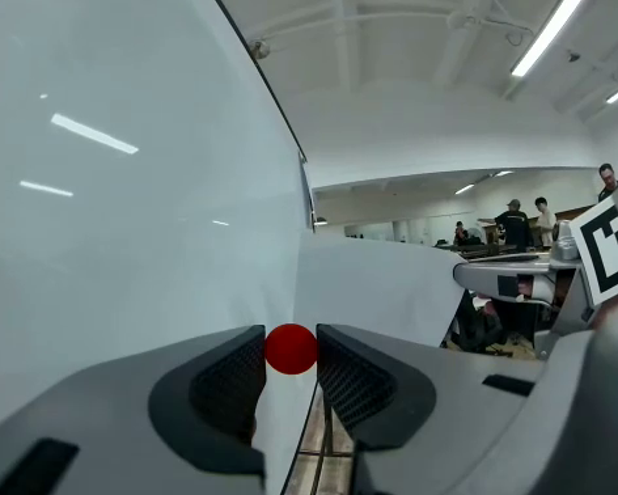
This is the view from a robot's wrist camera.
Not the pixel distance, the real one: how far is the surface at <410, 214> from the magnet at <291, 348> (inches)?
259.2 inches
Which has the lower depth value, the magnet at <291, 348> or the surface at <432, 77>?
The magnet at <291, 348>
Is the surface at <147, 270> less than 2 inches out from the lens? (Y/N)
N
